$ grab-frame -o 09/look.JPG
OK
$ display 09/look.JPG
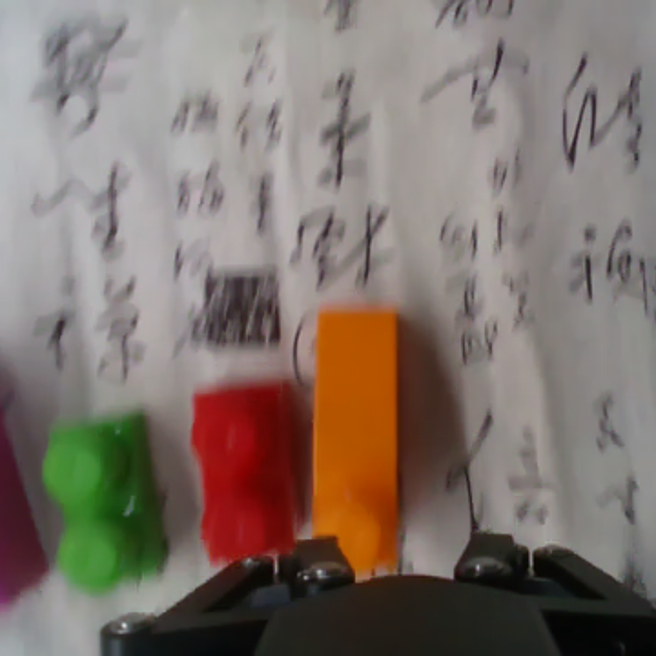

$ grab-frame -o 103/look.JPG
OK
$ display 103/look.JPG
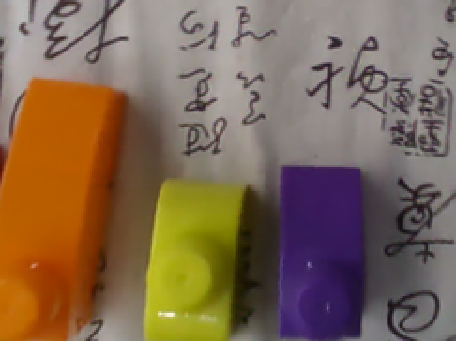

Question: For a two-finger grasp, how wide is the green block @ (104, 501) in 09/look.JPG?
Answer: 3.5 cm

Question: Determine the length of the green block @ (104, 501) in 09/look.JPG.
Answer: 6.1 cm

